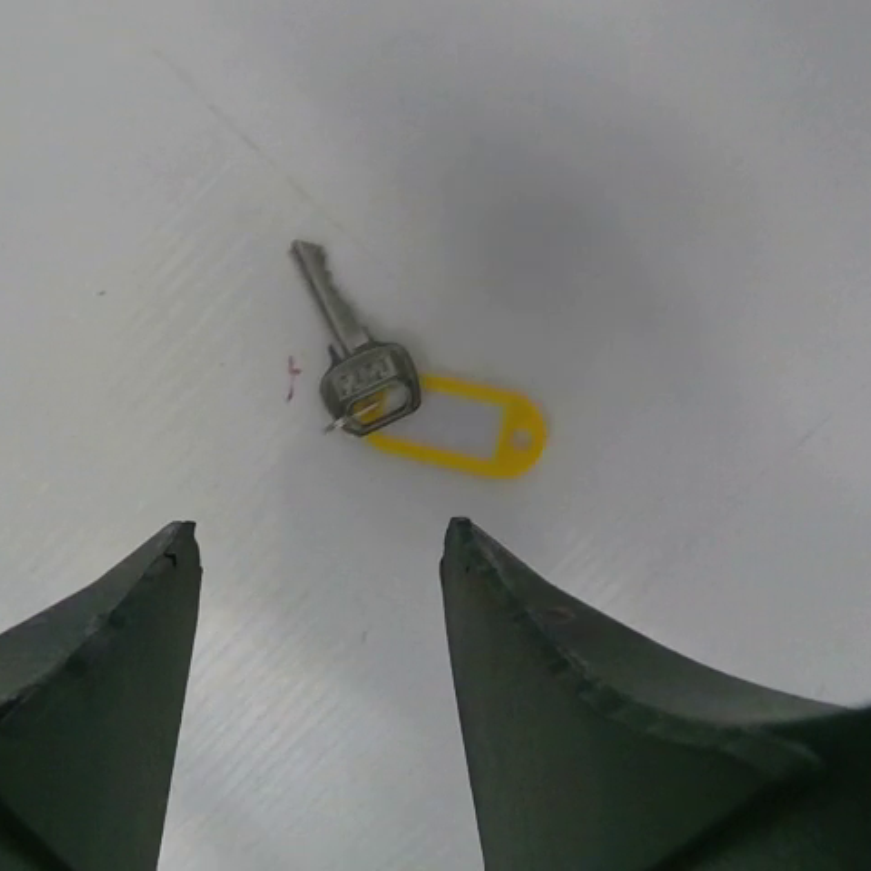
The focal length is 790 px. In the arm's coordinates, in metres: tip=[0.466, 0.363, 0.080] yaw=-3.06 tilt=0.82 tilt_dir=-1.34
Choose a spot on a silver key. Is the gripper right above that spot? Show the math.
Silver key: pixel (371, 385)
Going straight down, the gripper lands at: (357, 493)
Gap right in the picture ≈ 0.003 m
Gap up in the picture ≈ 0.028 m
Picture right, in the arm's axes = (cos(yaw), sin(yaw)) = (cos(-3.06), sin(-3.06)) = (-0.997, -0.082)
Picture up, in the arm's axes = (-sin(yaw), cos(yaw)) = (0.082, -0.997)
Move = gap right × picture right + gap up × picture up = 0.003 × (-0.997, -0.082) + 0.028 × (0.082, -0.997) = (-0.001, -0.028) m
New position = tip + move = (0.466, 0.363) + (-0.001, -0.028) = (0.465, 0.335) m
Distance to move = √((-0.001)² + (-0.028)²) = 0.028 m
Lined up (within 0.02 m)? 0.028 ≥ 0.02, so no
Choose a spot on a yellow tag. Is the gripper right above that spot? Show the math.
Yellow tag: pixel (514, 452)
Going straight down, the gripper lands at: (357, 493)
Gap right in the picture ≈ 0.040 m
Gap up in the picture ≈ 0.011 m
Picture right, in the arm's axes = (cos(yaw), sin(yaw)) = (cos(-3.06), sin(-3.06)) = (-0.997, -0.082)
Picture up, in the arm's axes = (-sin(yaw), cos(yaw)) = (0.082, -0.997)
Move = gap right × picture right + gap up × picture up = 0.040 × (-0.997, -0.082) + 0.011 × (0.082, -0.997) = (-0.039, -0.014) m
New position = tip + move = (0.466, 0.363) + (-0.039, -0.014) = (0.427, 0.349) m
Distance to move = √((-0.039)² + (-0.014)²) = 0.041 m
Lined up (within 0.02 m)? 0.041 ≥ 0.02, so no
